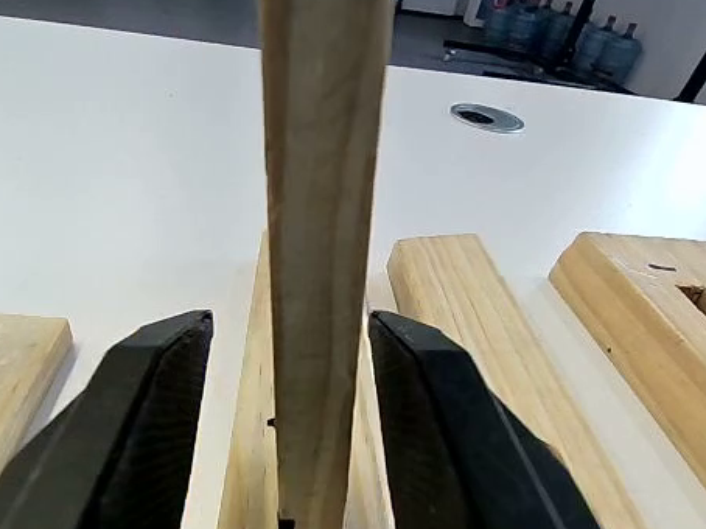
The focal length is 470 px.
(1) The surface at 372,25 — depth?
Options: 4in | 1in | 2in
Solution: 2in
(2) Distance of the surface at 0,381 from the lens in inches? Round it.
Solution: 5in
(3) Work out which of the crossbar at 321,189 and the surface at 419,333 is closer to the camera.
Options: the crossbar at 321,189 | the surface at 419,333
Solution: the crossbar at 321,189
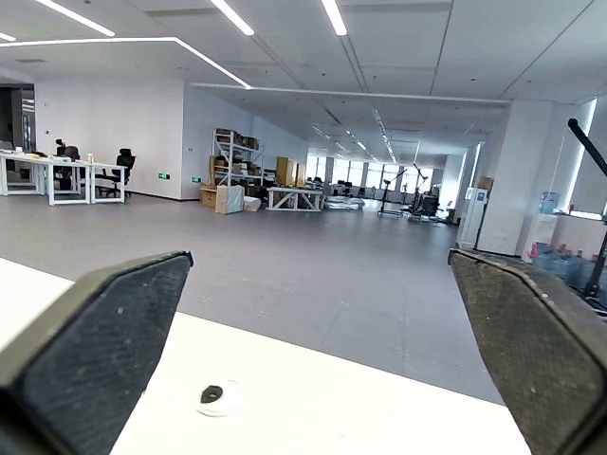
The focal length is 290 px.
(4) The grommet at 213,392 — depth?
Options: 6in | 18in | 9in | 13in
Solution: 13in
(5) Distance of the surface at 377,439 from the lens?
Options: 12in | 1in | 3in | 6in
Solution: 12in
(6) Work out which of the surface at 559,303 and the surface at 222,382 is closer to the camera.
Options: the surface at 559,303 | the surface at 222,382
Solution: the surface at 559,303
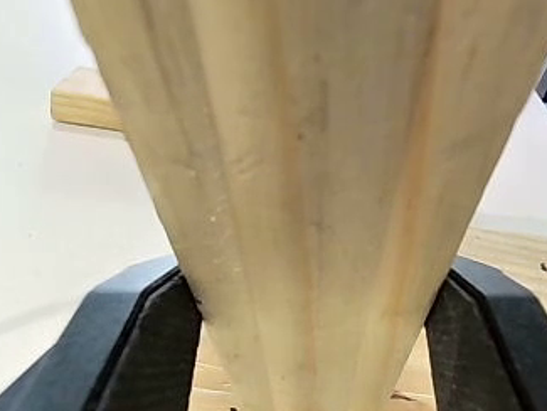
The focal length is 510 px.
(7) The surface at 103,0 — depth in inches? Round it.
Solution: 2in
(8) Distance of the surface at 157,287 from the lens?
Options: 6in | 1in | 3in
Solution: 3in
(9) Work out which of the surface at 334,393 and the surface at 265,164 is closer to the camera.
Options: the surface at 265,164 | the surface at 334,393
Solution: the surface at 265,164
